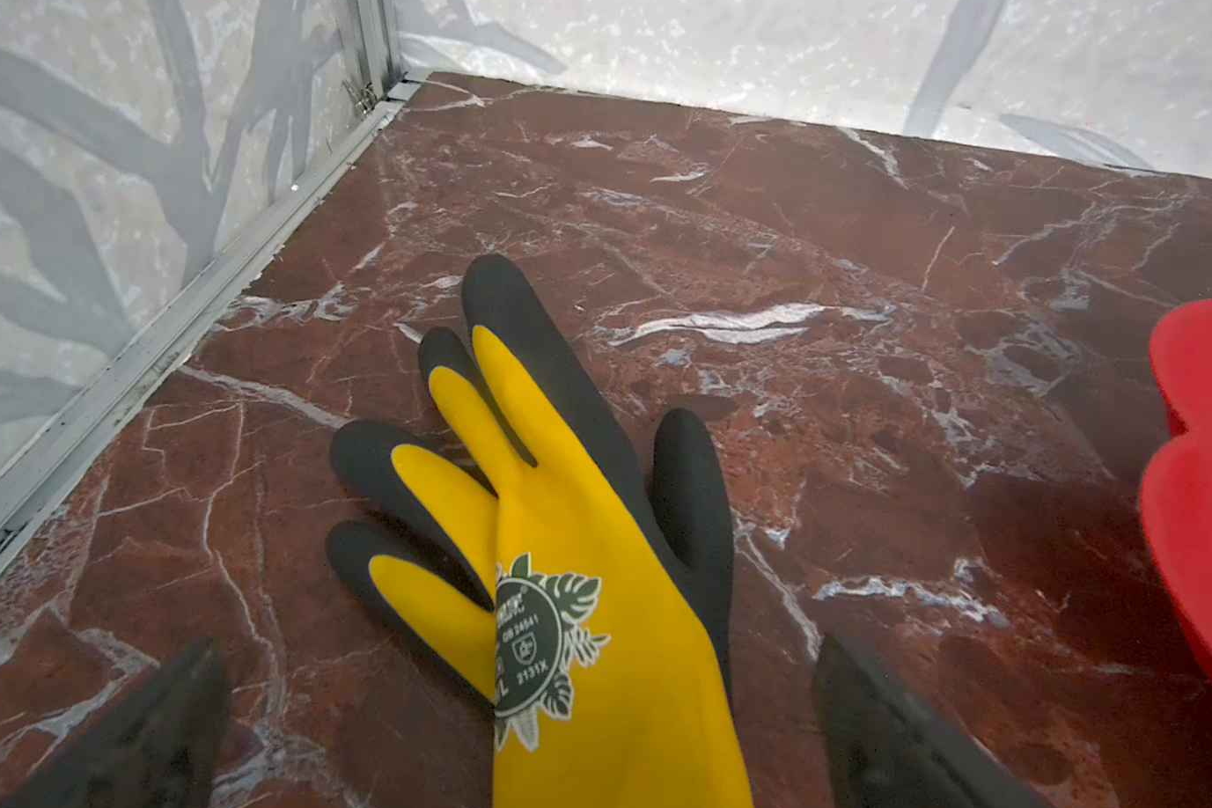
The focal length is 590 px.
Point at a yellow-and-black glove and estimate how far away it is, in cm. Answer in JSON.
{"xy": [602, 566], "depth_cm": 14.3}
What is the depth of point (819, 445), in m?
0.218
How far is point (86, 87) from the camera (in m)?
0.274
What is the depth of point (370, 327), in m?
0.259
